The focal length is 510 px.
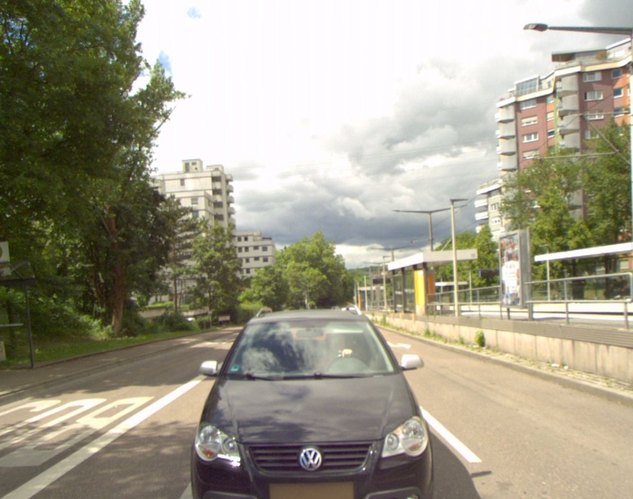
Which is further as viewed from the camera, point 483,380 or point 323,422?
point 483,380

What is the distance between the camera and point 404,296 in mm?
28488

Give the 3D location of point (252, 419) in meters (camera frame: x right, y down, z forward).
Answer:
(-0.45, 1.16, 3.38)

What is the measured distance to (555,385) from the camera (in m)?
9.02

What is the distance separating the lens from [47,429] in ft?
23.4

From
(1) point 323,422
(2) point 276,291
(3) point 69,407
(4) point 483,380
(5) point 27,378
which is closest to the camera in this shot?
(1) point 323,422

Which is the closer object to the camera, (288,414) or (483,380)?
(288,414)

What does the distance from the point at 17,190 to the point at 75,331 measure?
15.4 m

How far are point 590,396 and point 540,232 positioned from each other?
165ft

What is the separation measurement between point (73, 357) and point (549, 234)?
4874 cm

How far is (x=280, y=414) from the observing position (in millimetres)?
3433

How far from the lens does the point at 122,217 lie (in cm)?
2764

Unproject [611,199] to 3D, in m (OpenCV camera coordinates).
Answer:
(26.96, -4.24, 49.02)

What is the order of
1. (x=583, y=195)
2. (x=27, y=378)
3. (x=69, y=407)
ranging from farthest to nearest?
1. (x=583, y=195)
2. (x=27, y=378)
3. (x=69, y=407)

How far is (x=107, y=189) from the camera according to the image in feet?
83.9

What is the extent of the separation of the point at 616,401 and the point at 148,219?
26.4 m

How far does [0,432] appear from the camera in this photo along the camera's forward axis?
7.11 meters

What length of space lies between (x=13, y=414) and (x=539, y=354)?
33.8ft

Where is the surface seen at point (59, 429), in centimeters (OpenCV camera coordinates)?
(-376, 264, 709)

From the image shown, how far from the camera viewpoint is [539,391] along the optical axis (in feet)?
29.4

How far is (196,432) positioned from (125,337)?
25941 millimetres

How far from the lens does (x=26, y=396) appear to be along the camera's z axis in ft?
31.3

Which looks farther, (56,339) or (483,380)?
(56,339)
